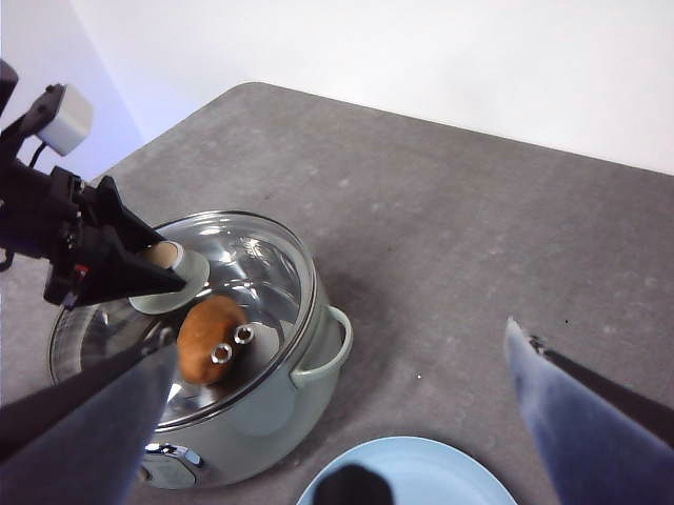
What is the up/down distance the TCP must travel in the tool frame to align with the steamer located at x=264, y=400, in inches? Round it. Answer: Down by 7 inches.
I need to center on the steamer located at x=264, y=400. Shift left or right? Answer: Left.
In a straight line, how far is the lid located at x=254, y=285 from the fingertips, in inches? Round it. Answer: 16 inches.
